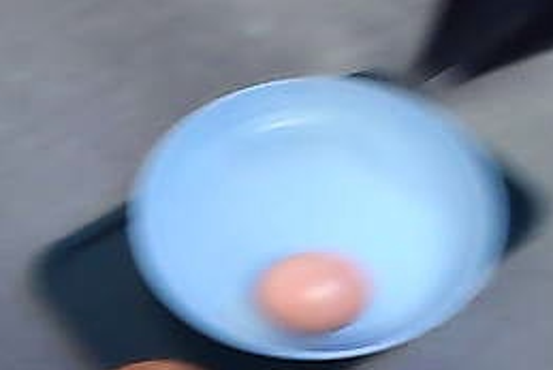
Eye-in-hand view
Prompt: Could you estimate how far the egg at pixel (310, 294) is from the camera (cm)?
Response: Around 52.5 cm.

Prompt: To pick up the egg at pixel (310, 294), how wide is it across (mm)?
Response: Approximately 64 mm.

